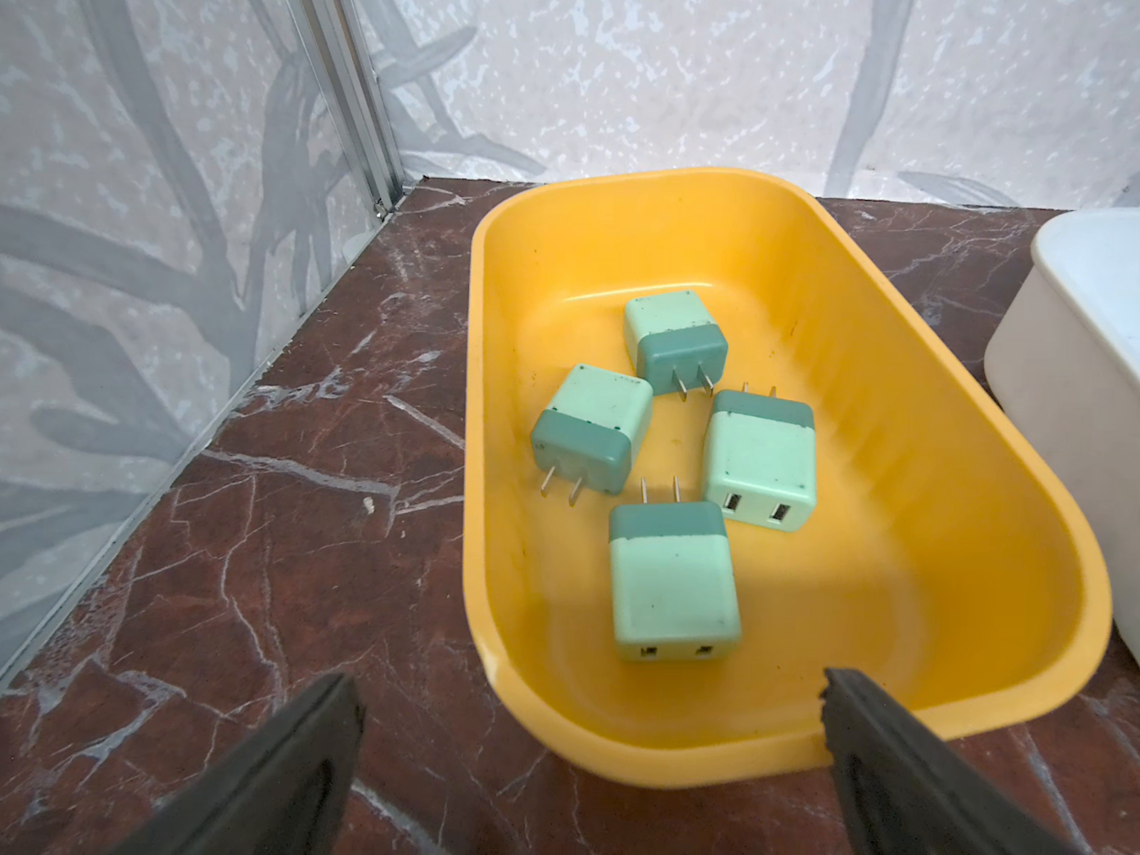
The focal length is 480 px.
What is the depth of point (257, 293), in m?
0.339
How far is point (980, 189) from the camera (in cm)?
37.1
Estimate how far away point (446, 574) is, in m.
0.192
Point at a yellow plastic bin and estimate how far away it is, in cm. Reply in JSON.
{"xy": [940, 583], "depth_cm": 16.3}
